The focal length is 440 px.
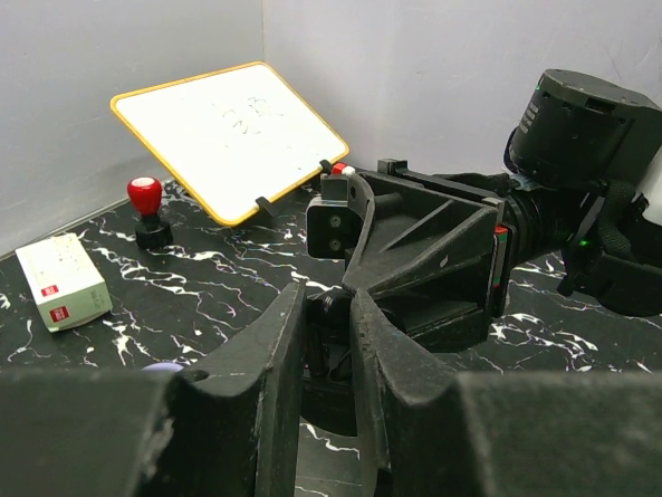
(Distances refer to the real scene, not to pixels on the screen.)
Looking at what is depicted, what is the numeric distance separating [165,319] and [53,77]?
0.326 m

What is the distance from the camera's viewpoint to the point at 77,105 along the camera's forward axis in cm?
53.6

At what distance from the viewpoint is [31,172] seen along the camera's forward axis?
1.681 feet

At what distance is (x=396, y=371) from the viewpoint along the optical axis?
0.258 feet

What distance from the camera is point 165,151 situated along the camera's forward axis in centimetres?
50.5

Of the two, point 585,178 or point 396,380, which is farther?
point 585,178

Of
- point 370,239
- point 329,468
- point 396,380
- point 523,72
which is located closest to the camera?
point 396,380

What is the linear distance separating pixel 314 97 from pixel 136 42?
292 millimetres

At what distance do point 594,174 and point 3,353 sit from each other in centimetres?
46.3

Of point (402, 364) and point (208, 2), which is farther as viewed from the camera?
point (208, 2)

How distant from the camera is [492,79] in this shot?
0.592m

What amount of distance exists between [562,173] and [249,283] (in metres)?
0.313

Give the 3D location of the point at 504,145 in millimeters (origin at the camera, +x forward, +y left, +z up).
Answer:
(625, -249, 148)

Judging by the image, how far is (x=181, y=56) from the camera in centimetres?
63.8

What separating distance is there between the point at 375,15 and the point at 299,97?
0.169m

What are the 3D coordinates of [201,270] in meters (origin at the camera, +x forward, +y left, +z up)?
(0.472, 0.139, -0.024)

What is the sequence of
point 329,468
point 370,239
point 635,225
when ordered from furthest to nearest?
1. point 329,468
2. point 635,225
3. point 370,239

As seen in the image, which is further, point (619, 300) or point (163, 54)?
point (163, 54)

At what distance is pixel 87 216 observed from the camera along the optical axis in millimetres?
576

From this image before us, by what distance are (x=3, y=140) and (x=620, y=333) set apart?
0.675m

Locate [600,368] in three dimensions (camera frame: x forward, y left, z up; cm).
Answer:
(38.2, -23.7, -10.5)

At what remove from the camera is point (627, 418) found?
0.036 meters

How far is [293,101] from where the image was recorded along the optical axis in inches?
27.39
